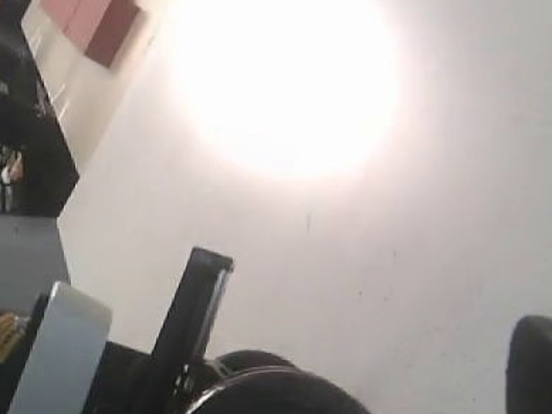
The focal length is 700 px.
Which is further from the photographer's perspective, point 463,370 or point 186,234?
point 186,234

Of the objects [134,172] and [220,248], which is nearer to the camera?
[220,248]

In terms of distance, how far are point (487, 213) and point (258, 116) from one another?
303 millimetres

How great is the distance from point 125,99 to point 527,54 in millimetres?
675

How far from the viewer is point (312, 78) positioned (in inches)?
23.89

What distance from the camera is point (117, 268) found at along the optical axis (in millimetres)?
779

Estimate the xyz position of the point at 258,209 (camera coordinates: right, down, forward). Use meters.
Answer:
(-0.014, 0.002, 0.592)

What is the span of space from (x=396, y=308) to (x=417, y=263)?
1.18 inches

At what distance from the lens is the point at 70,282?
878 millimetres

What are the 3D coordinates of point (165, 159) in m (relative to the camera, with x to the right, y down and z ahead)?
(-0.126, -0.054, 0.792)

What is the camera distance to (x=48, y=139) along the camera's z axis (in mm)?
1246

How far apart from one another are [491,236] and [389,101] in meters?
0.154

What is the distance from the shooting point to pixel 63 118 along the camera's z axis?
4.028 feet

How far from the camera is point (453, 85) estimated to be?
0.465 meters

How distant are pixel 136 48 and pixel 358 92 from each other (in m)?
0.586

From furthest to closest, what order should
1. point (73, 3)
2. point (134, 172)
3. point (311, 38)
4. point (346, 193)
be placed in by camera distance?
point (73, 3) → point (134, 172) → point (311, 38) → point (346, 193)

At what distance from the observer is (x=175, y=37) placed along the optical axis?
0.930 metres

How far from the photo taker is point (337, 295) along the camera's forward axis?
1.537 ft

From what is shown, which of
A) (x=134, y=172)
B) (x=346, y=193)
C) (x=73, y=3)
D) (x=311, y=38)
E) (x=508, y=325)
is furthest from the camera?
(x=73, y=3)

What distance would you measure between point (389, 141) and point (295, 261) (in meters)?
0.110

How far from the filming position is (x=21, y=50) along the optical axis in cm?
164.6

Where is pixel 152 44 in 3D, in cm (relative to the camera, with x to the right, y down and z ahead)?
(-17.6, -23.2, 99.5)

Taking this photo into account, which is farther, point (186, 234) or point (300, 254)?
point (186, 234)
